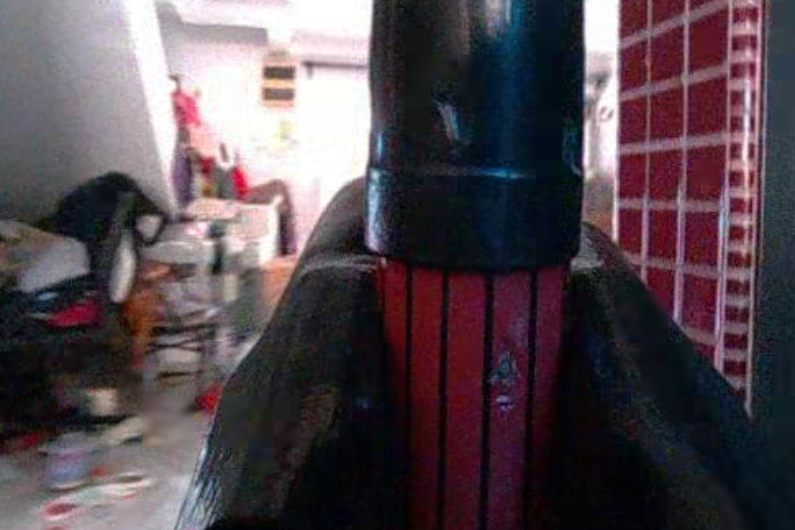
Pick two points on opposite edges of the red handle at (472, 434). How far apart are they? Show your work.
Real span ≈ 1.5 cm
Endpoints: (400, 434), (549, 434)
Span in pixels = 549 - 400 = 149 px
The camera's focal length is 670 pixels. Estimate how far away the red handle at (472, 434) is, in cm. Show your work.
Depth = focal length · real span / span in pixels = 670 · 1.5 / 149 = 6.7 cm
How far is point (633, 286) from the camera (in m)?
0.070
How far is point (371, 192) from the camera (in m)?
0.068
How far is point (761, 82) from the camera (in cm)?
43.9
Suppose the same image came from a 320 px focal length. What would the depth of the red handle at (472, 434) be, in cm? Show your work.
Depth = focal length · real span / span in pixels = 320 · 1.5 / 149 = 3.2 cm
